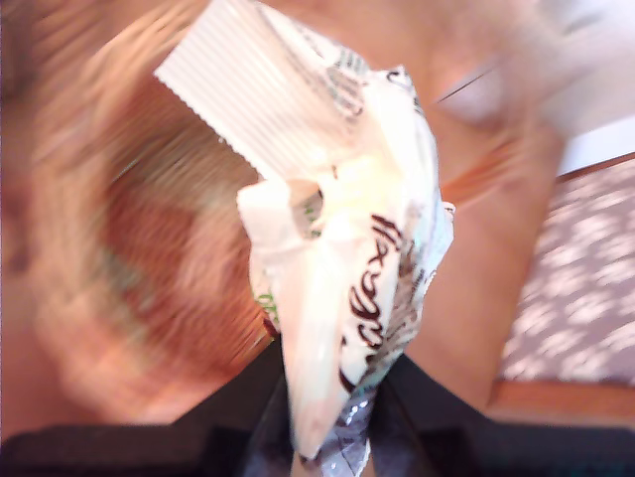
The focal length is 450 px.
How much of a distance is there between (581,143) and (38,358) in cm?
62.8

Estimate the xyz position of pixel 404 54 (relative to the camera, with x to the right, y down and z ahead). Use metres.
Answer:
(0.092, -0.214, 0.516)

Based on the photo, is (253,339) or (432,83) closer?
(253,339)

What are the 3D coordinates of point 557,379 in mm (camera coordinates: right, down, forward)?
(184, 109, 356)

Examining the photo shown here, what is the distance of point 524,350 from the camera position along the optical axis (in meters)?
0.40

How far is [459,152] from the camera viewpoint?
0.50 meters

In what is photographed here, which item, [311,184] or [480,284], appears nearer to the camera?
[311,184]

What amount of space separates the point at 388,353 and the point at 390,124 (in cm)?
4.7

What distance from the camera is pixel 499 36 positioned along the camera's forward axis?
0.42 meters

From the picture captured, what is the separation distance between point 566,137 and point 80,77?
0.57 meters

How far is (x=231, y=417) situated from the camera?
0.262 ft

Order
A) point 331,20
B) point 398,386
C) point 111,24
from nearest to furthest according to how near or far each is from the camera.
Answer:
1. point 398,386
2. point 111,24
3. point 331,20

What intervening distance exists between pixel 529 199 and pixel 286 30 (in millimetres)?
498

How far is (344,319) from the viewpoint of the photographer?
85 millimetres

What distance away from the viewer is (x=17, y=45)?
0.32m

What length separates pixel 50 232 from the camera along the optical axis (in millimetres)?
288

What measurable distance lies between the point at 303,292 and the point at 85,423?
0.24 metres

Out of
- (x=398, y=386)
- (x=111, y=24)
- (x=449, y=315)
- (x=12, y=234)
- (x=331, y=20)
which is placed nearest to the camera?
(x=398, y=386)

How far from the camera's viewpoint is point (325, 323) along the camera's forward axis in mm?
87

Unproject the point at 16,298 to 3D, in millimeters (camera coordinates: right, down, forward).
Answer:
(-183, 34, 268)

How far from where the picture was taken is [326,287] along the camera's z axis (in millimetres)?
88

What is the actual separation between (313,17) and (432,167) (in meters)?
0.43

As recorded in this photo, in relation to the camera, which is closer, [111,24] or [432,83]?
[111,24]
